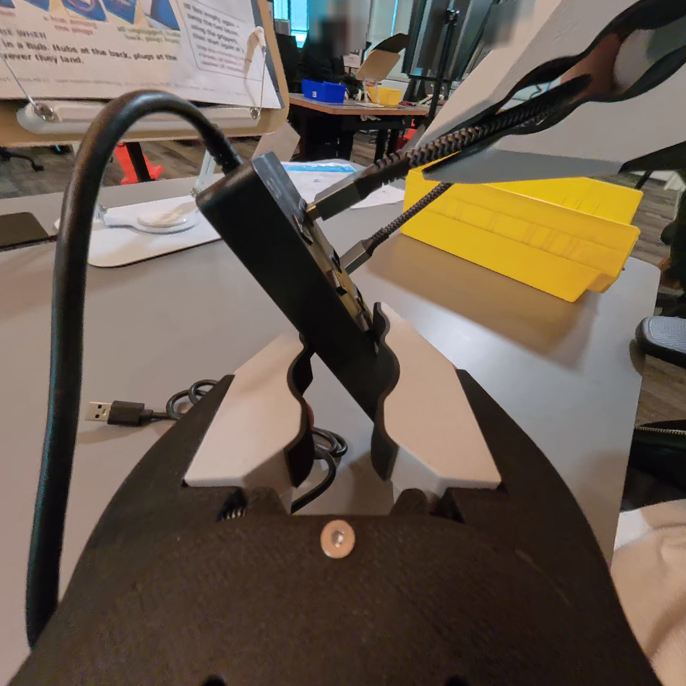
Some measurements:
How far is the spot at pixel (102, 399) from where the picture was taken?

20.6 cm.

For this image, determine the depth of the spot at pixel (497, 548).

4.9 cm.

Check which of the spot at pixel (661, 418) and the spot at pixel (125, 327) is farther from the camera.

The spot at pixel (661, 418).

